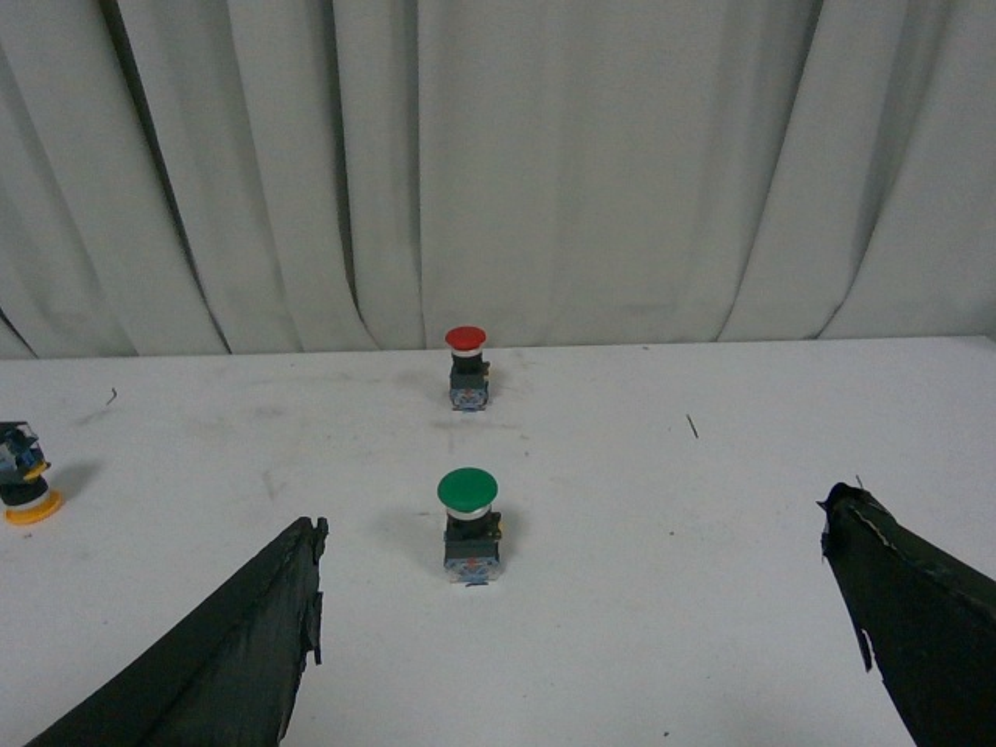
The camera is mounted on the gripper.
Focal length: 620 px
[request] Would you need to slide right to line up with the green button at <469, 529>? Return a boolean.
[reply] False
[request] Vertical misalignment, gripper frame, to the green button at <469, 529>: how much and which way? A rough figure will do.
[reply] Just 21cm down.
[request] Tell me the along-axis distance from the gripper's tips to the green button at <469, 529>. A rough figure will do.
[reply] 22cm.
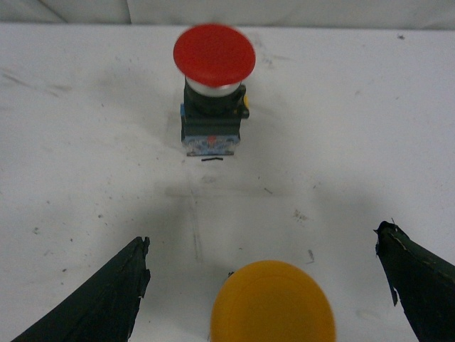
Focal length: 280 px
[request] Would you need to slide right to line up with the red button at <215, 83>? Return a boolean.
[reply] False
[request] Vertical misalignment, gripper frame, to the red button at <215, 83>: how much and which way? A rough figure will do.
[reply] Just 4cm up.
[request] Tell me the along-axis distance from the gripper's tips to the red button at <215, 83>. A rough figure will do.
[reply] 6cm.
